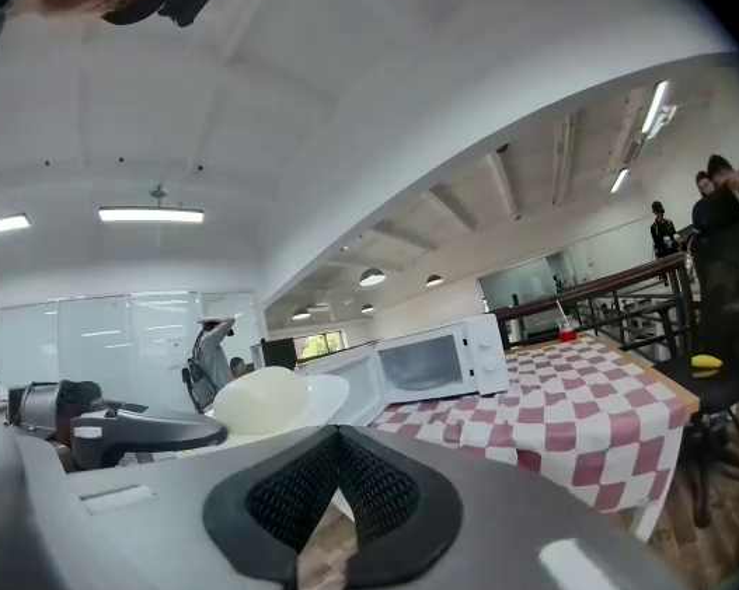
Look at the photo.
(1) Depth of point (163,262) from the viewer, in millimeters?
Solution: Roughly 2421 mm.
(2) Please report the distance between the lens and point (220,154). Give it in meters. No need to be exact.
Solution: The depth is 2.16 m.
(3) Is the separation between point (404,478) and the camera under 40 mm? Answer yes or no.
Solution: no
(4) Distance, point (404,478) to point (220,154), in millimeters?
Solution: Somewhere around 3465 mm.
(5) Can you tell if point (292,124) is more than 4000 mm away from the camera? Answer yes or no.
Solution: no
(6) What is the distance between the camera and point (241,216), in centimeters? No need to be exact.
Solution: 327 cm from the camera.
